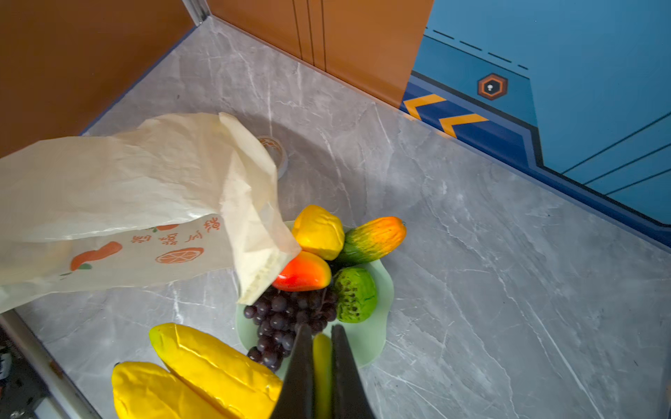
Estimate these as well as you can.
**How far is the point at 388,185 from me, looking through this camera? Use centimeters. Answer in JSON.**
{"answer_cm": 45.8}

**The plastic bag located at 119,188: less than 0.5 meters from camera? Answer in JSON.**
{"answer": true}

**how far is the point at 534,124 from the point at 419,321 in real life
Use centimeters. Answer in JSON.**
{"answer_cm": 36.3}

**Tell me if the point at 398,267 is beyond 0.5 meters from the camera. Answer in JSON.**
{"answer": false}

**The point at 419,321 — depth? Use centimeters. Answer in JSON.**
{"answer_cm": 37.9}

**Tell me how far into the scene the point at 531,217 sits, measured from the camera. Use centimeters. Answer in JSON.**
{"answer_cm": 42.5}

